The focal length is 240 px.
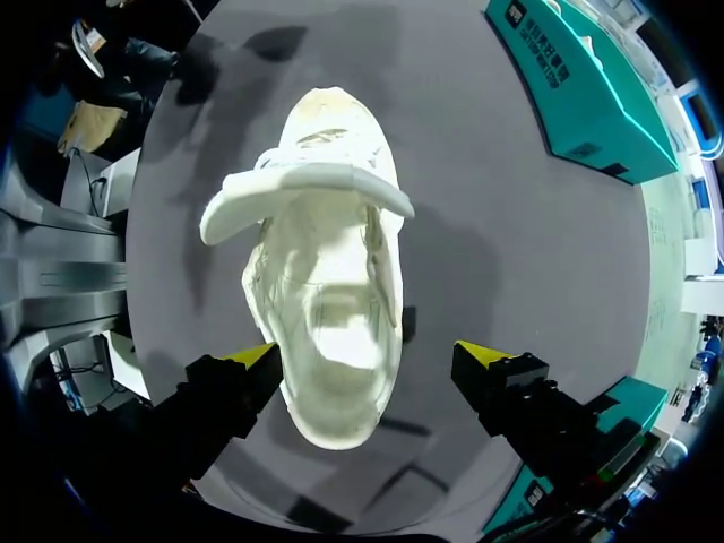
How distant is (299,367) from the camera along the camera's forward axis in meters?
0.15

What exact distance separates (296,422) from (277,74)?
1.211 feet

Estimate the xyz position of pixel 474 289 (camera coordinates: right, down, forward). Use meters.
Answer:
(0.109, 0.029, 0.226)

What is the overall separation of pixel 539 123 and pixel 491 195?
0.527 ft

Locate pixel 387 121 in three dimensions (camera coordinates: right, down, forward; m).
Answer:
(0.022, -0.150, 0.229)

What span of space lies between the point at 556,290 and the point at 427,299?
17.3 cm

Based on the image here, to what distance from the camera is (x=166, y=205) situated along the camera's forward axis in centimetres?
22.5

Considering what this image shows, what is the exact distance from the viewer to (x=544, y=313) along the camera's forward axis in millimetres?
224

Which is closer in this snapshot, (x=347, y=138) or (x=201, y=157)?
(x=347, y=138)

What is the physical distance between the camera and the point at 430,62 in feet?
0.76

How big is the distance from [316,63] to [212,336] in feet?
1.18

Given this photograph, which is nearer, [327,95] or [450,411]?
[327,95]

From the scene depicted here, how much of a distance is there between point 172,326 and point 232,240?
14.8 cm

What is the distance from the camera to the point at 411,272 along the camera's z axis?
0.23 m

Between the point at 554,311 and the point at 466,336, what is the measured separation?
5.11 inches

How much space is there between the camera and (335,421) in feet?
0.39

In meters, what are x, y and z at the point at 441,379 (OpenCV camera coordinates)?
(0.079, 0.126, 0.222)

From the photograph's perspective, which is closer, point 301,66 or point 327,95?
point 327,95

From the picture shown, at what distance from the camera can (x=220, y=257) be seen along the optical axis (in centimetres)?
22.4

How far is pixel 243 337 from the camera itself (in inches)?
8.75

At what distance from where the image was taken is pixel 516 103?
0.759ft
